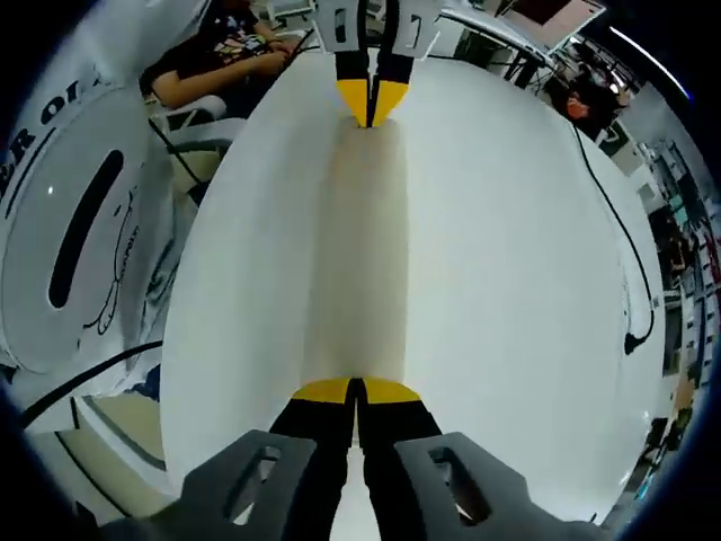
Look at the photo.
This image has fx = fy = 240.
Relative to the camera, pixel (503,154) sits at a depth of 22 cm.
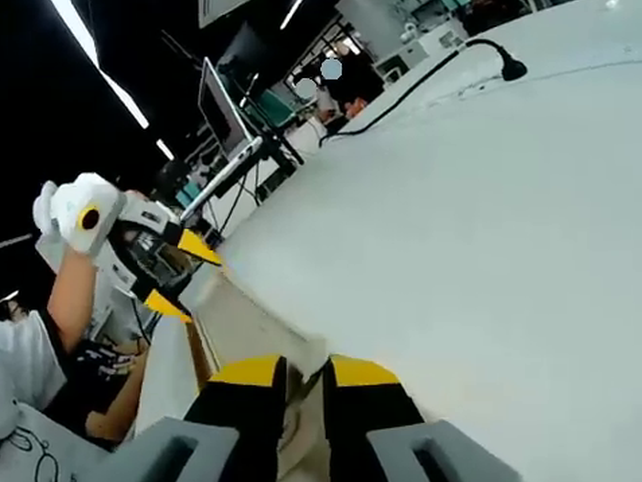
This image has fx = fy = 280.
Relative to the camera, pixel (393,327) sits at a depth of 14 cm.
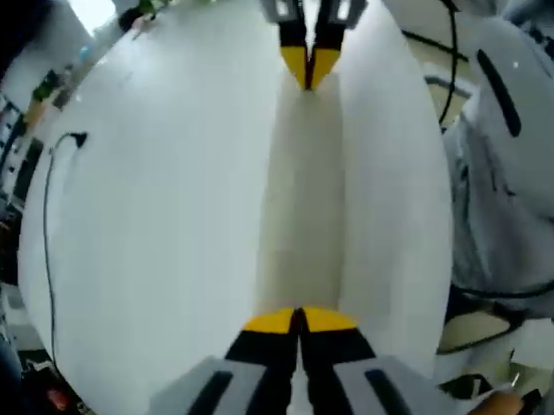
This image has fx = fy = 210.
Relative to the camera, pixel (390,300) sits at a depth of 14 cm.
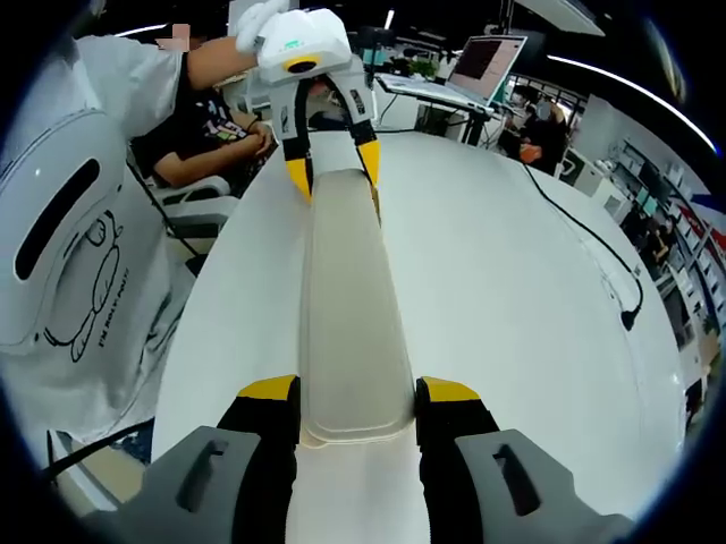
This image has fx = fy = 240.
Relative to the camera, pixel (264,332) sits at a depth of 16 cm.
